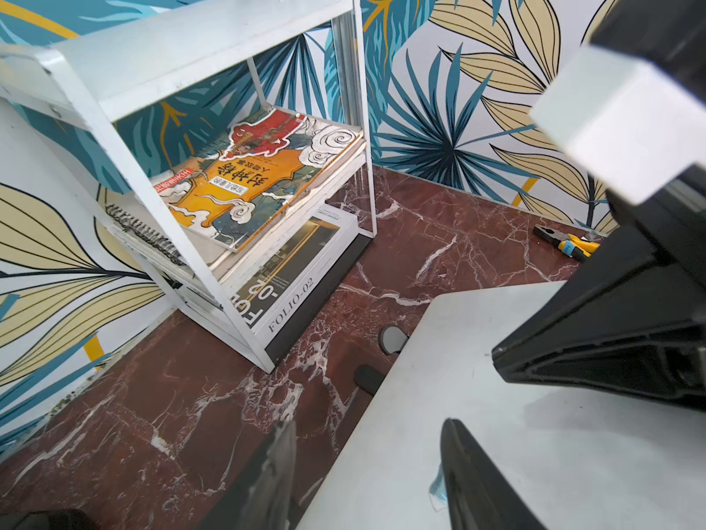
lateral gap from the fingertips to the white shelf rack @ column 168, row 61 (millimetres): left by 140
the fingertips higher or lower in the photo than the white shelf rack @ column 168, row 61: lower
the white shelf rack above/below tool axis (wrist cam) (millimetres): up by 113
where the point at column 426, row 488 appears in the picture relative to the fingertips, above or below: below
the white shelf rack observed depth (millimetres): 210
